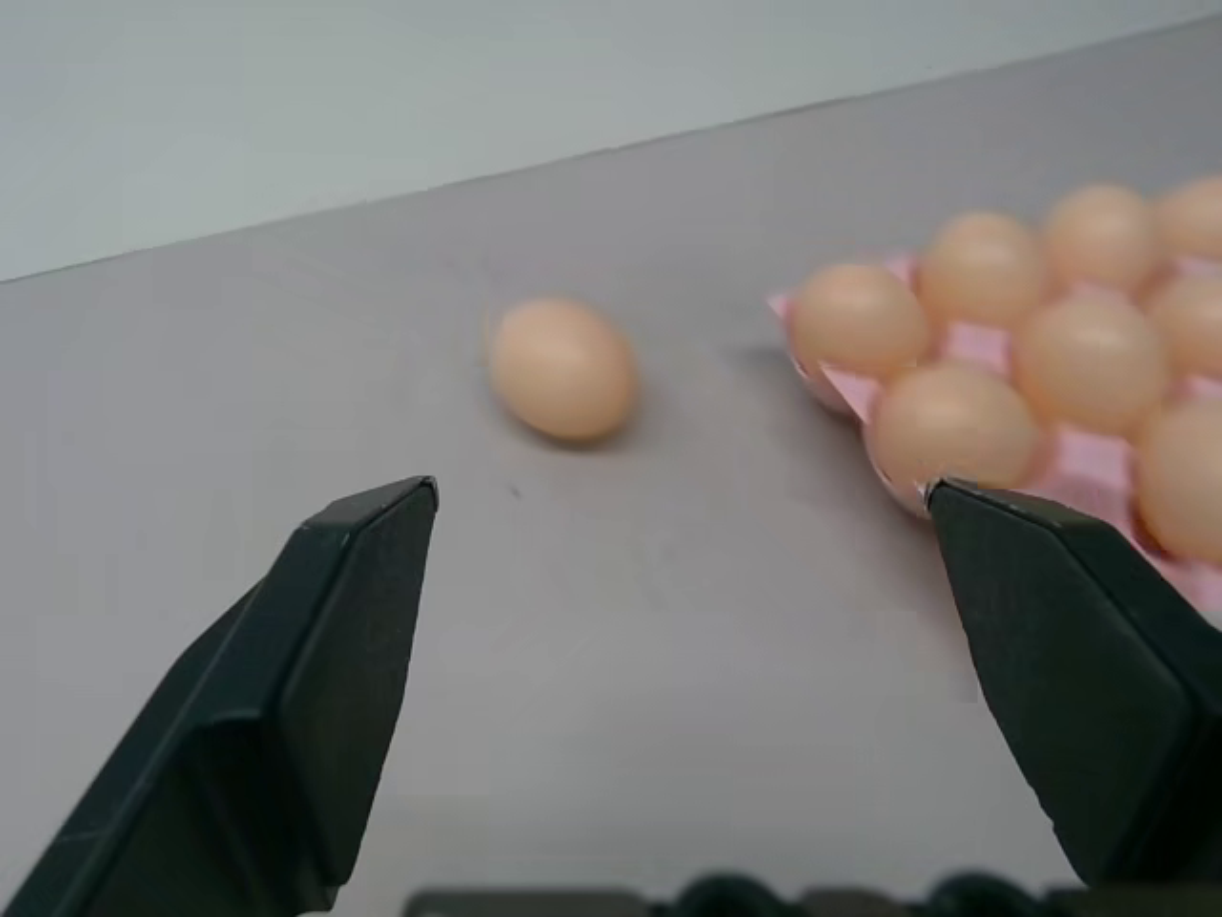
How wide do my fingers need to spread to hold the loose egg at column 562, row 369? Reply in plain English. The true width of the loose egg at column 562, row 369 is 1.7 in.
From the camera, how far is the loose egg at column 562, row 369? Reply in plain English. The depth at the loose egg at column 562, row 369 is 8.2 in.
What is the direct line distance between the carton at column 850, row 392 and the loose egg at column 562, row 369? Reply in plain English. The straight-line distance between the carton at column 850, row 392 and the loose egg at column 562, row 369 is 3.1 in.
